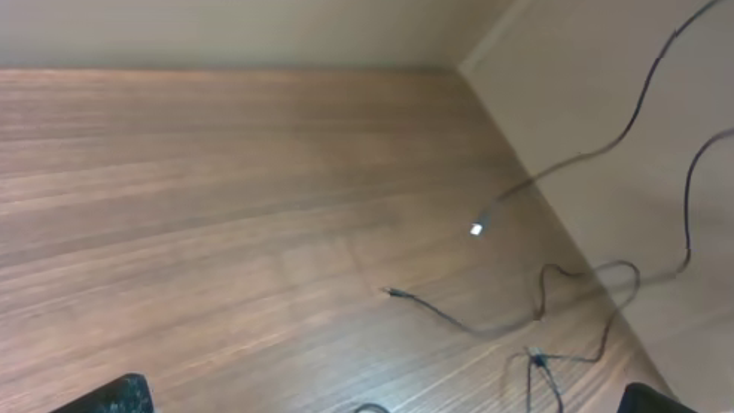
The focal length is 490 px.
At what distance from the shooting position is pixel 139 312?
47.0 centimetres

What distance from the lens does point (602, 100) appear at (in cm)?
81.6

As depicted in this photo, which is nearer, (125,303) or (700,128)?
(125,303)

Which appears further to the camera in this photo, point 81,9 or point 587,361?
point 587,361

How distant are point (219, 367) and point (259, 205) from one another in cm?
20.6

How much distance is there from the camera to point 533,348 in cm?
69.1

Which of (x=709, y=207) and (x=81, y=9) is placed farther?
(x=709, y=207)

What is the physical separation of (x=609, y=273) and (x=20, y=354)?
85.8cm

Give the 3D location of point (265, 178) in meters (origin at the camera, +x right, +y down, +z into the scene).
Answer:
(-0.129, -0.035, 0.632)

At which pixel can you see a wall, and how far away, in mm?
(629, 23), 765 mm

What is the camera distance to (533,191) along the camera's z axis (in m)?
0.915

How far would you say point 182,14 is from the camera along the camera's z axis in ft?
2.017

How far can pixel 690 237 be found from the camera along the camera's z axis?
0.740 meters

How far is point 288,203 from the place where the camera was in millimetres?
626

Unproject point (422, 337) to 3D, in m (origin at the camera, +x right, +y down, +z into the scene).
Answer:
(0.071, 0.168, 0.608)

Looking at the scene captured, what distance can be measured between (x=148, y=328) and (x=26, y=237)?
5.48 inches

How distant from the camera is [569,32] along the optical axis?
843 millimetres

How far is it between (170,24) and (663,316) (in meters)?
0.874
